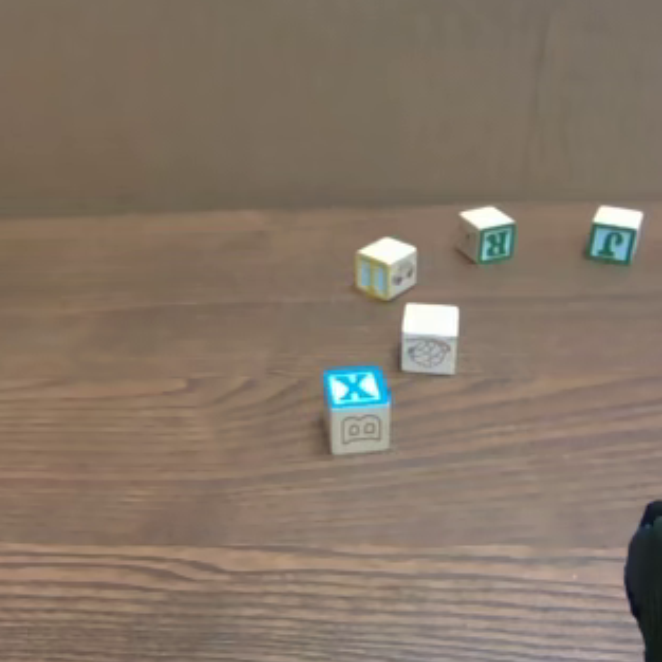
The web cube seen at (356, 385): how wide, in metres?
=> Something like 0.032 m.
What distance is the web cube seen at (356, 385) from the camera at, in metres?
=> I'd estimate 0.347 m.
